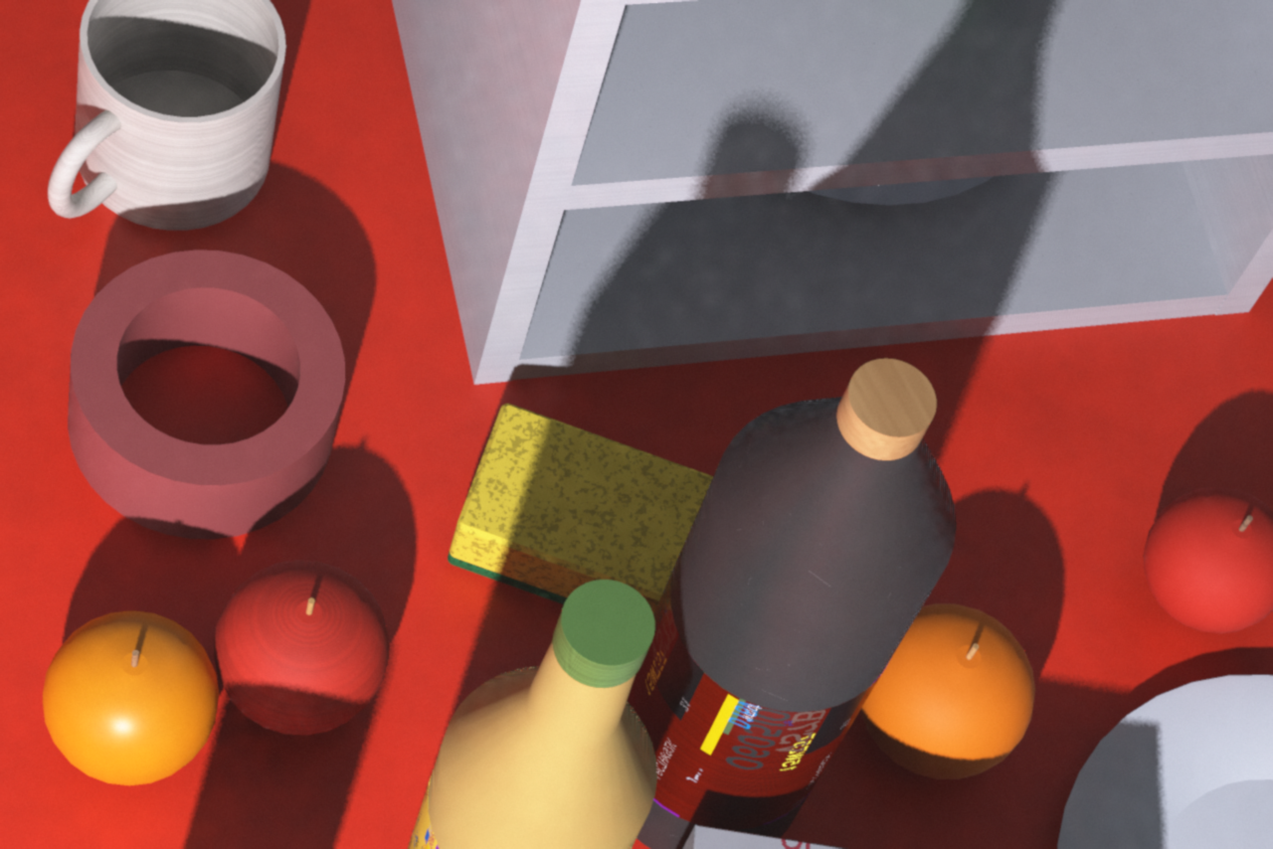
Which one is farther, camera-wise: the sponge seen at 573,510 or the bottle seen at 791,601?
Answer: the sponge
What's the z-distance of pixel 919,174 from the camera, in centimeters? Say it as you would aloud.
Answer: one hundred twenty-seven centimetres
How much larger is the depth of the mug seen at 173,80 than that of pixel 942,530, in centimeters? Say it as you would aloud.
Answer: thirty-three centimetres
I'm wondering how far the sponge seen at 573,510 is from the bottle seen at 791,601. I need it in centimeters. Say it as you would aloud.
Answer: twenty-five centimetres
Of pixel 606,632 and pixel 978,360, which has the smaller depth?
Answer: pixel 606,632
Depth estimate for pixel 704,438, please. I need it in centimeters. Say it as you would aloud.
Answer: one hundred thirty-five centimetres
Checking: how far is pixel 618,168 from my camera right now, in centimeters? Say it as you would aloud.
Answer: one hundred twenty-three centimetres
